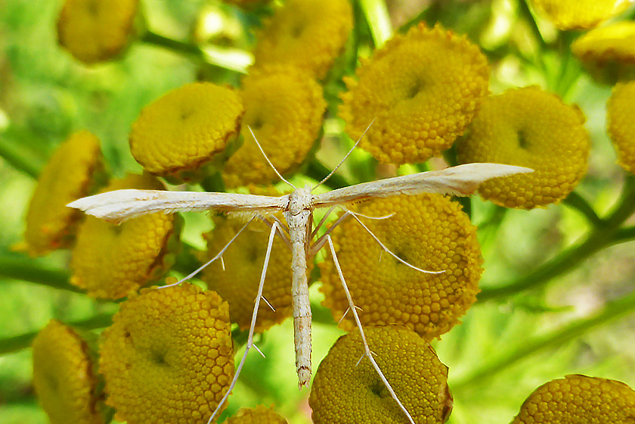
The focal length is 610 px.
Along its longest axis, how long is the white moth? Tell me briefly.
Roughly 2.4 centimeters at its longest.

